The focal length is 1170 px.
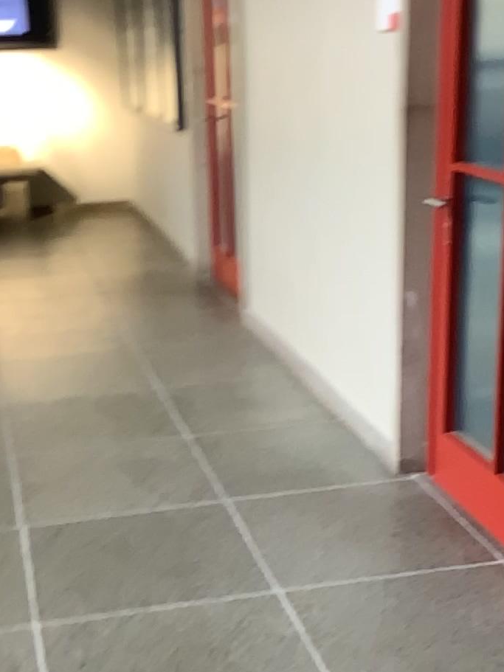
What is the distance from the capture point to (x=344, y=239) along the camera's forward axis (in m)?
4.45

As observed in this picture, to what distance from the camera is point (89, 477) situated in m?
4.21

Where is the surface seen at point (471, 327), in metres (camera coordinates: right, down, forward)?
(0.75, -0.02, 4.02)

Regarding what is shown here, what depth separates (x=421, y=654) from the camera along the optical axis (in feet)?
9.72

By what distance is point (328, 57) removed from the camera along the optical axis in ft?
14.8

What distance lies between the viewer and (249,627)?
3.12m

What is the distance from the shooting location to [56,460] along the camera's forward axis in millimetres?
4382

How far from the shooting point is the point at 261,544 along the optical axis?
3.63 meters

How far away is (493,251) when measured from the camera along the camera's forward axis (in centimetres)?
411

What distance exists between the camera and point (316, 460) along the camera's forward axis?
4293 millimetres
